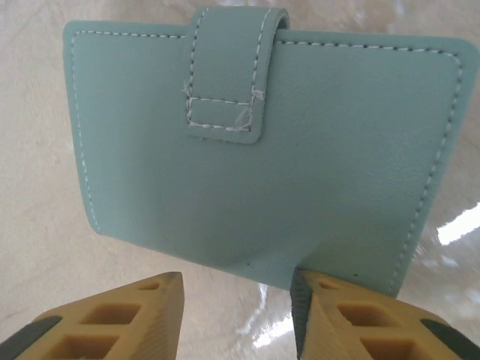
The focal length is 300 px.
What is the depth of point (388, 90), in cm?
6.3
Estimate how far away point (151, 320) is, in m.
0.063
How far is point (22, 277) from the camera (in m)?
0.161
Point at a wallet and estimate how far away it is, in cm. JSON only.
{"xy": [262, 150], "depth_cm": 7.4}
